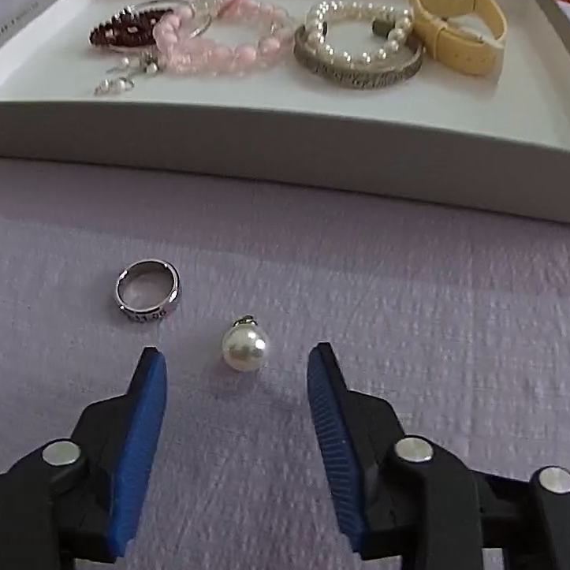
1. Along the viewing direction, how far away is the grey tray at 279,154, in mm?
About 167 mm from the camera.
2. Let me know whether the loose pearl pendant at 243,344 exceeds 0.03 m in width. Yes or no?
No
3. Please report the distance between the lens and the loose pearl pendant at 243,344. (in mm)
131 mm, roughly.
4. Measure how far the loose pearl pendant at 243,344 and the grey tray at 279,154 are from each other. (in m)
approx 0.069 m
